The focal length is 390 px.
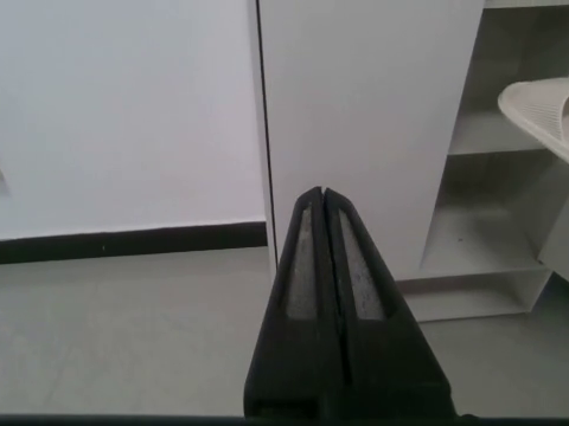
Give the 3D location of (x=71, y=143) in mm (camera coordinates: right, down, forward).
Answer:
(-355, -115, 644)

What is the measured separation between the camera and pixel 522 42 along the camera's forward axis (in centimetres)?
59.1

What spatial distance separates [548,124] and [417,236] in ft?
0.738

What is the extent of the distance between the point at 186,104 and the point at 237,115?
0.082 metres

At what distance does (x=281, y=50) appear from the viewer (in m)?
0.363

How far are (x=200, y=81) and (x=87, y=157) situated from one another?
0.241m

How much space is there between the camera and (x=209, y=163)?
68.2 centimetres

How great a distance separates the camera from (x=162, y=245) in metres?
0.756

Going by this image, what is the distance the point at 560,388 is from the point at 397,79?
0.538 meters

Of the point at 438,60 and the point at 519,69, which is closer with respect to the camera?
the point at 438,60

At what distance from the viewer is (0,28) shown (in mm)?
548

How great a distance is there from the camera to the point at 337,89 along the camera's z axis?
39.1cm

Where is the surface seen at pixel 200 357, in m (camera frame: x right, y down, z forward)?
(-0.134, 0.232, 0.612)

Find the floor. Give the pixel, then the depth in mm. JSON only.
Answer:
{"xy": [91, 320], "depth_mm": 668}

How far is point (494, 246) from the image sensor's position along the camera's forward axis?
61.6 cm

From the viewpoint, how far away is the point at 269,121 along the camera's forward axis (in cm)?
40.3

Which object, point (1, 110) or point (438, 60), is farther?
point (1, 110)

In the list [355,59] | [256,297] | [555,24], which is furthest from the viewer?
[256,297]
